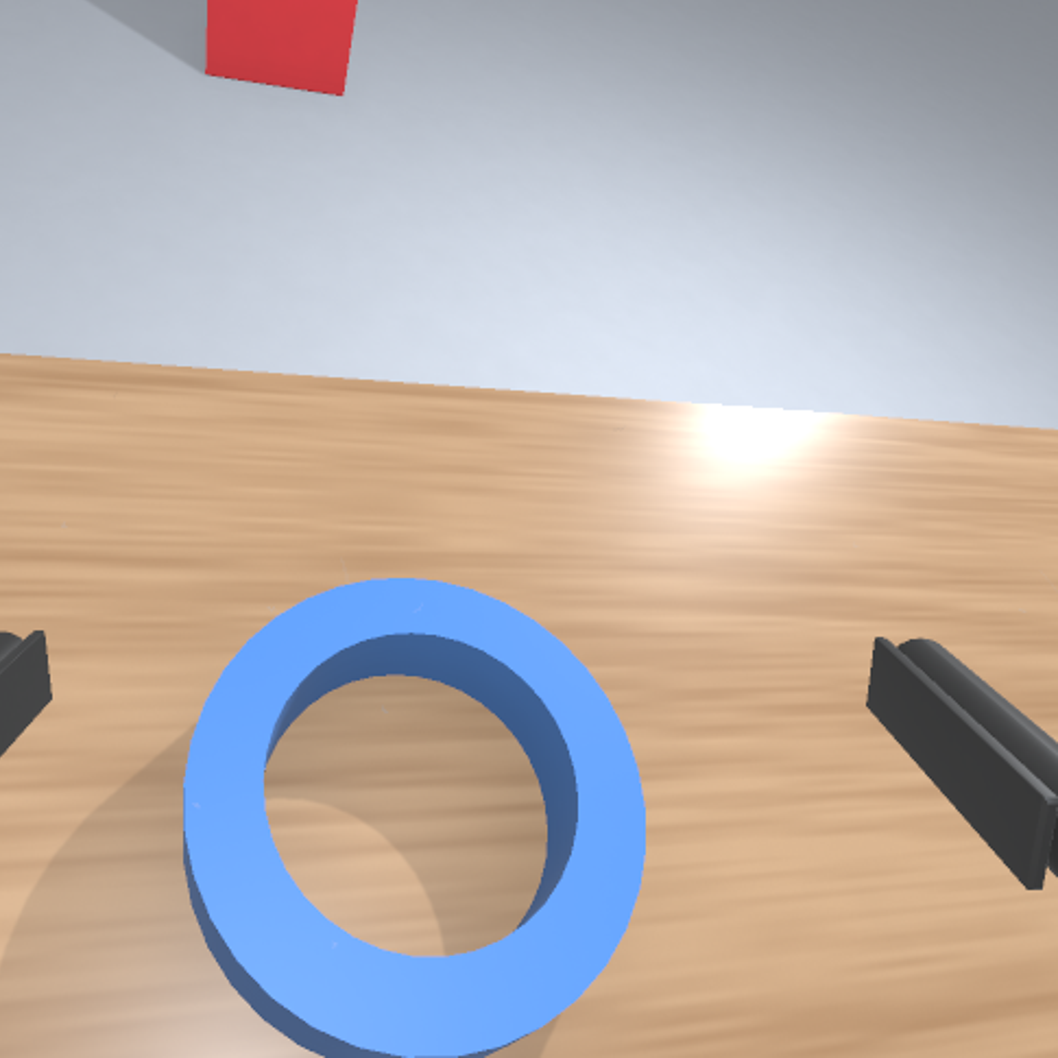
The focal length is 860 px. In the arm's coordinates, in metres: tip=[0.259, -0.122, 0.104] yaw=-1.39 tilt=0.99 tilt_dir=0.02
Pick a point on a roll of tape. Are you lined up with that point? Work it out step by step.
Roll of tape: pixel (354, 978)
Going straight down, the gripper lands at: (331, 919)
Gap right in the picture ≈ 0.003 m
Gap up in the picture ≈ -0.016 m
Picture right, in the arm's axes = (cos(yaw), sin(yaw)) = (cos(-1.39), sin(-1.39)) = (0.180, -0.984)
Picture up, in the arm's axes = (-sin(yaw), cos(yaw)) = (0.984, 0.180)
Move = gap right · picture right + gap up · picture up = 0.003 · (0.180, -0.984) + (-0.016) · (0.984, 0.180) = (-0.015, -0.006) m
Goal = tip + move = (0.259, -0.122) + (-0.015, -0.006) = (0.244, -0.128) m
Length of the move = √((-0.015)² + (-0.006)²) = 0.016 m
Lined up (within 0.02 m)? 0.016 < 0.02, so yes
